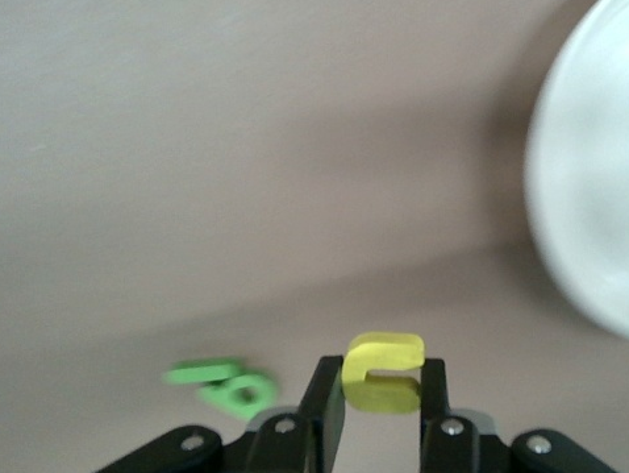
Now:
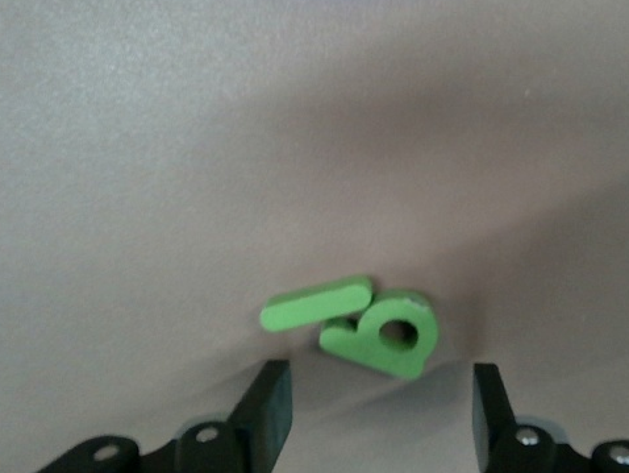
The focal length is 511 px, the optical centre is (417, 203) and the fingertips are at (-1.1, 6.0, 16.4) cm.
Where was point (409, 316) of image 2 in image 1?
[257, 386]
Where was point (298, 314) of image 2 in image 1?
[189, 376]
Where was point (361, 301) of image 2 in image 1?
[228, 373]
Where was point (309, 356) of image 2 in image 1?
[188, 401]
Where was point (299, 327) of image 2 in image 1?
[187, 383]
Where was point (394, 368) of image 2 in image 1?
[240, 414]
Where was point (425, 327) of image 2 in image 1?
[265, 392]
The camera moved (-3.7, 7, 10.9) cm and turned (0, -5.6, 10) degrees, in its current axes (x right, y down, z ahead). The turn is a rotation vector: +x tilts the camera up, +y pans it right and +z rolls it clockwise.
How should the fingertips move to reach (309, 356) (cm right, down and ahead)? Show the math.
Same point in image 1: (188, 401)
Lens distortion: too large to triangulate
Estimated depth ~ 15.7 cm
Right of the camera = (x - centre x) * depth / focal length = (309 - 417) * 15.7 / 511 = -3.3 cm
Down from the camera = (y - centre y) * depth / focal length = (356 - 203) * 15.7 / 511 = 4.7 cm
Offset = (right, down, depth) - fingertips = (-3.3, 4.7, 15.7) - (-1.1, 6.0, 16.4) = (-2.2, -1.3, -0.7) cm
Would the fingertips close on that exact spot? maybe
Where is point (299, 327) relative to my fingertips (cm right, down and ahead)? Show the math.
Same point in image 1: (187, 383)
Lens distortion: too large to triangulate
Estimated depth ~ 15.4 cm
Right of the camera = (x - centre x) * depth / focal length = (299 - 417) * 15.4 / 511 = -3.6 cm
Down from the camera = (y - centre y) * depth / focal length = (327 - 203) * 15.4 / 511 = 3.7 cm
Offset = (right, down, depth) - fingertips = (-3.6, 3.7, 15.4) - (-1.1, 6.0, 16.4) = (-2.5, -2.3, -1.0) cm
Would the fingertips close on that exact spot? no
